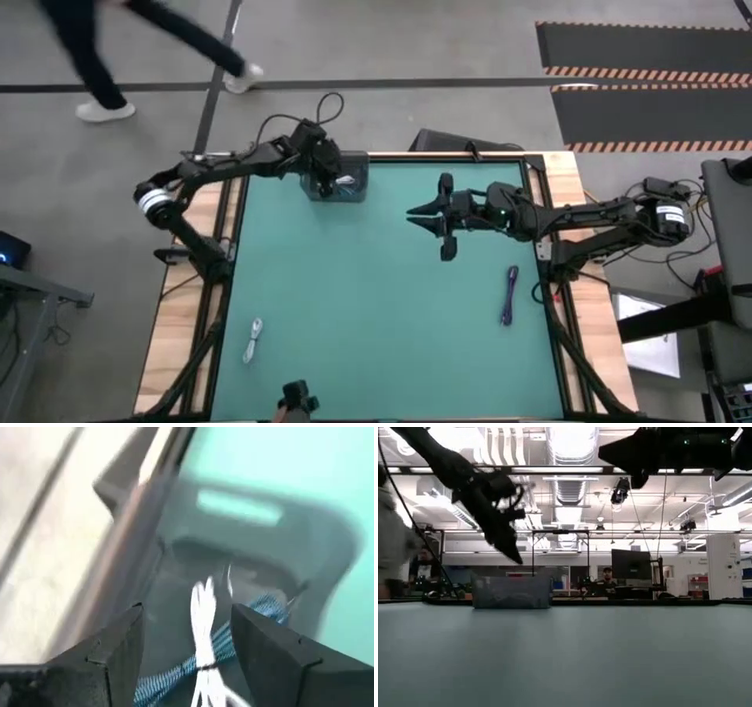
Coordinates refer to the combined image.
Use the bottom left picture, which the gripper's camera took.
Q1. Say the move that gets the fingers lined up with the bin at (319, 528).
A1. Right by 11.9 centimeters and up by 1.6 centimeters

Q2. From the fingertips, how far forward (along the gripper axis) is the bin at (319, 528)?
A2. 11.4 centimeters

